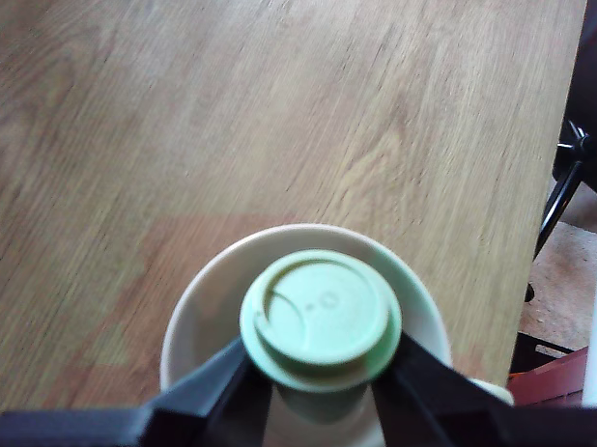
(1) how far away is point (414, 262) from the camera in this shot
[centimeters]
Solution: Looks like 21.8 cm.
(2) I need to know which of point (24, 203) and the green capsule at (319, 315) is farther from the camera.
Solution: Farther: point (24, 203)
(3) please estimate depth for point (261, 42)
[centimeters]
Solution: Close to 27.5 cm.
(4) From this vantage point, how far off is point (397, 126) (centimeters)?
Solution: Looks like 25.0 cm.
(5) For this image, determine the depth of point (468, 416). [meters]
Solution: The depth is 0.064 m.
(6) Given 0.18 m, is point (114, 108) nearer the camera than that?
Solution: No
